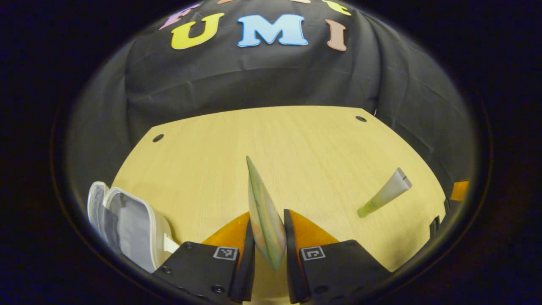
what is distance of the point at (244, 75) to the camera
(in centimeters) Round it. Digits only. 65
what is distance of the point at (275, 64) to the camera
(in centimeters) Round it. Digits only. 63
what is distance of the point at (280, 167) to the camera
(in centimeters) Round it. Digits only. 32
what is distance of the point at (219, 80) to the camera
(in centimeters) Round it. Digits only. 64
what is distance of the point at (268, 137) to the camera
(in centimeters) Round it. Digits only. 42
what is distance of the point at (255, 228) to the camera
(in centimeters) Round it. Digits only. 9
